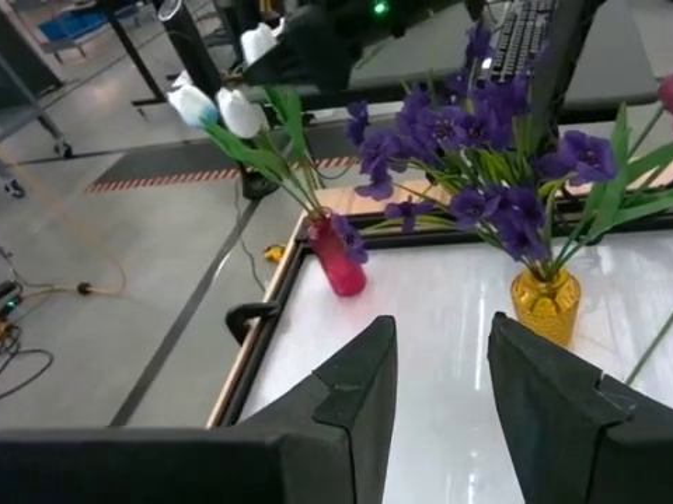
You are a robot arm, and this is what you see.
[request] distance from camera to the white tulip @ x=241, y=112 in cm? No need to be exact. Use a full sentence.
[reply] The white tulip @ x=241, y=112 has a depth from the camera of 41 cm.
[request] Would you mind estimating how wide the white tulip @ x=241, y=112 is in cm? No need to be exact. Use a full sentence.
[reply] To grasp the white tulip @ x=241, y=112, the gripper must open about 3 cm.
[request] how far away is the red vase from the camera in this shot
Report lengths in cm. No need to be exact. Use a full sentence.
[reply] The distance between the lens and the red vase is 63 cm.
